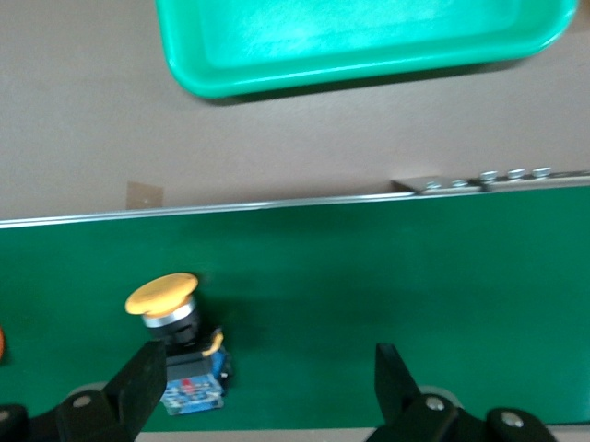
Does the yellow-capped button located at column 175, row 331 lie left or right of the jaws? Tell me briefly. Left, as far as I can tell.
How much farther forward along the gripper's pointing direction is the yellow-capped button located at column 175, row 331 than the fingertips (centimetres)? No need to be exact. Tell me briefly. Estimated 3cm.
